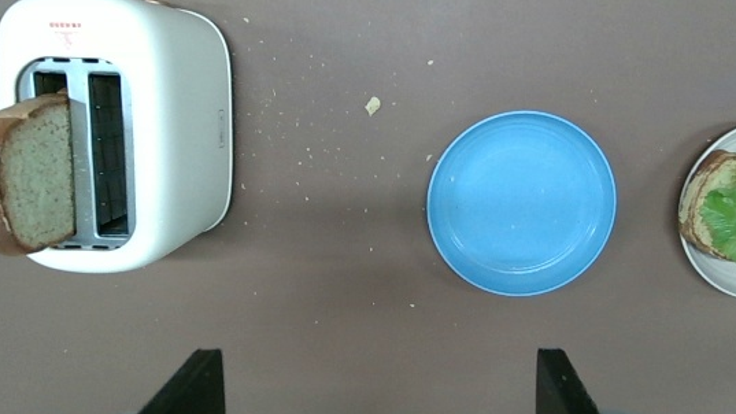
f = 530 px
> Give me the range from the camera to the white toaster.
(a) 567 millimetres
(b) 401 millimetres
(b) 401 millimetres
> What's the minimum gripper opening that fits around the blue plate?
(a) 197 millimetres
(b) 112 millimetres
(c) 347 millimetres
(a) 197 millimetres
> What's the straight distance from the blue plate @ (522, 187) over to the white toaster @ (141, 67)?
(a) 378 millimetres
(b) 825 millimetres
(a) 378 millimetres
